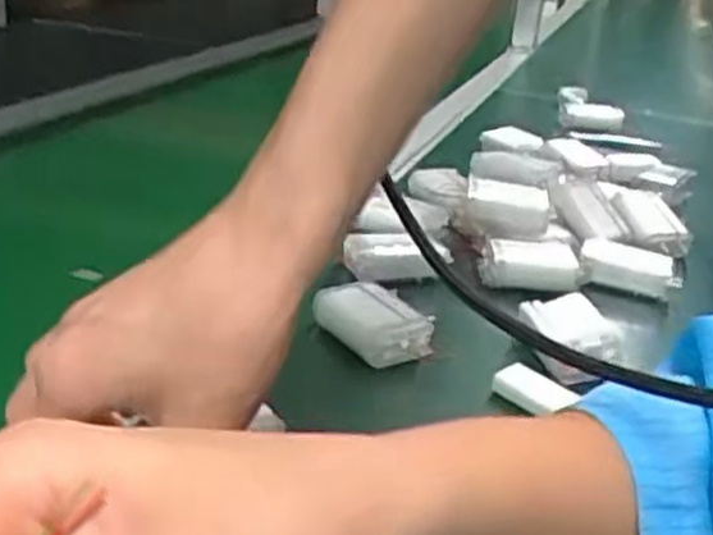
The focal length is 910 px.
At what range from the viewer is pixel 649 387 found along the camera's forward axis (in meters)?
0.258

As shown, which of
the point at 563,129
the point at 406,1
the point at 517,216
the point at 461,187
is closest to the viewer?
the point at 406,1

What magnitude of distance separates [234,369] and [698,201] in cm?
60.9

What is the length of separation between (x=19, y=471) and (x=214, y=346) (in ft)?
0.389

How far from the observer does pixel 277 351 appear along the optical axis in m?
0.291

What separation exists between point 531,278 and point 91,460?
0.442 m

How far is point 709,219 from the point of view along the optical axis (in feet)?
2.548

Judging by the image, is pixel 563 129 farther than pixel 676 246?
Yes

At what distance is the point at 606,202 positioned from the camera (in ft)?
2.201

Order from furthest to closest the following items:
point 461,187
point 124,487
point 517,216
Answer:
point 461,187, point 517,216, point 124,487

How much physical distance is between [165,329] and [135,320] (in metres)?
0.012

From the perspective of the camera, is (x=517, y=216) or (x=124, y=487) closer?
(x=124, y=487)

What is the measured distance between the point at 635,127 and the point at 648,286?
1.616ft

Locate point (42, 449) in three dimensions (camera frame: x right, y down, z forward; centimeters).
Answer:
(-5.9, 3.5, 17.3)

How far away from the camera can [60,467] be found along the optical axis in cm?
17.2

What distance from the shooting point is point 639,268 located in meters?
0.595

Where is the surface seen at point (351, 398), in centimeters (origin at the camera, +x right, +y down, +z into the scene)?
(-0.3, 6.5, 45.0)

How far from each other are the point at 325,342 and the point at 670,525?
24.6 cm

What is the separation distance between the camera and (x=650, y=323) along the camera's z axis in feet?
1.928

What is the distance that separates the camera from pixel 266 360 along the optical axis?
11.43 inches

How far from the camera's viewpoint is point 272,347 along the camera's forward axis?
0.950ft

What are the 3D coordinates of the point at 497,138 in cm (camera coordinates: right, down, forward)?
(13.3, -12.2, 85.8)

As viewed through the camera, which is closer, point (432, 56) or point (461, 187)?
point (432, 56)
